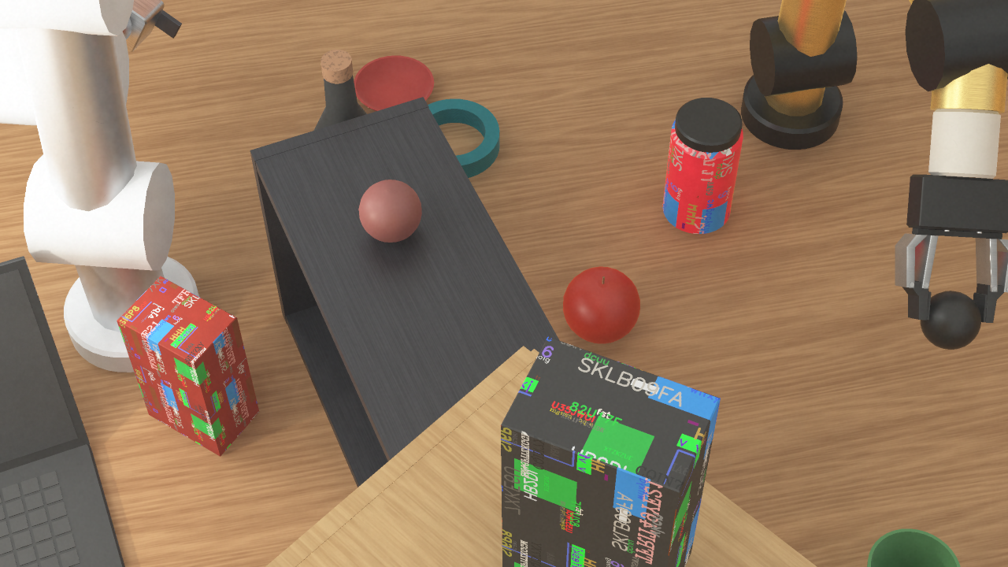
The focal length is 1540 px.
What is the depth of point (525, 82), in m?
1.90
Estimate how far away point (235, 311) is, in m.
1.68
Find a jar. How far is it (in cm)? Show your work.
Position in the image: (702, 165)
Endpoints: (690, 232), (713, 98)
Span in pixels = sqrt((713 - 690)^2 + (232 - 98)^2) = 136 px
True span: about 15.9 cm
Depth = focal length * true span / span in pixels = 1540 * 15.9 / 136 = 180.0 cm
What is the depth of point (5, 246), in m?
1.74
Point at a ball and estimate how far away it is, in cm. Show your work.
Position in the image: (390, 211)
Endpoints: (390, 179), (390, 242)
Span in pixels = 242 - 179 = 63 px
True span: about 5.5 cm
Depth = focal length * true span / span in pixels = 1540 * 5.5 / 63 = 134.4 cm
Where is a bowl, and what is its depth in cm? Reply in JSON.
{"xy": [392, 82], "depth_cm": 189.5}
